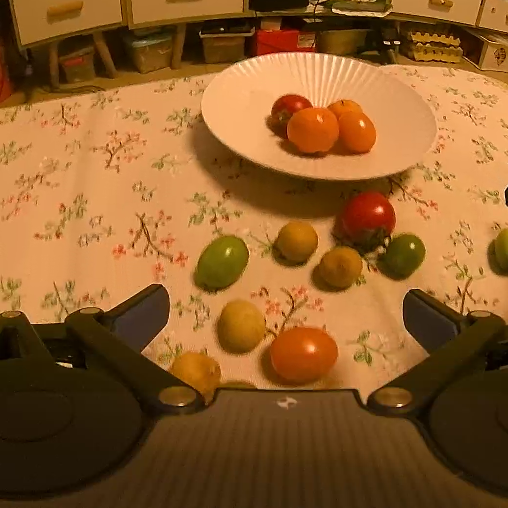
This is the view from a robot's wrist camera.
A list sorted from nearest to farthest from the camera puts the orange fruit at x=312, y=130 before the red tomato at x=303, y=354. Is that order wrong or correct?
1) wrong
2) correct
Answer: 1
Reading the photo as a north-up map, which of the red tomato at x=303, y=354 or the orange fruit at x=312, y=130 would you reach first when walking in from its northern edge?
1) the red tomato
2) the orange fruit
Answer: 2
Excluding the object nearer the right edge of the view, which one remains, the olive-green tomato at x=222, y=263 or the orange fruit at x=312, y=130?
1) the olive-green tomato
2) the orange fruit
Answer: 1
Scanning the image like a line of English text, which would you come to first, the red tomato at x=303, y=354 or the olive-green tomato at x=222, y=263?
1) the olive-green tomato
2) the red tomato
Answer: 1
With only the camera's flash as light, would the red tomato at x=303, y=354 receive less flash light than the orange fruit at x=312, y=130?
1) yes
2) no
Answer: 2
